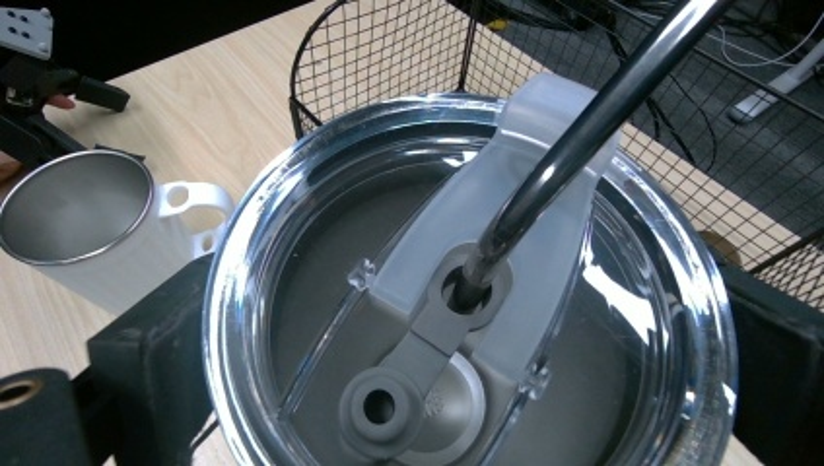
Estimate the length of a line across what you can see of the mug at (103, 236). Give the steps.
Actual size ≈ 9.1 cm
Opposite edges: (76, 291), (141, 161)
Size in the image = √((141 - 76)² + (291 - 161)²) = 145 px
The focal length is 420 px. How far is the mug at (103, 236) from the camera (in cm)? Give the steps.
Depth = focal length · actual size / size in the image = 420 · 9.1 / 145 = 26.4 cm
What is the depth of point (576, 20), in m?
1.620
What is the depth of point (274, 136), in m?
0.427
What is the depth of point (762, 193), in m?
1.260
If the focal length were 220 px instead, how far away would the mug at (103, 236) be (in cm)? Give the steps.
Depth = focal length · actual size / size in the image = 220 · 9.1 / 145 = 13.8 cm
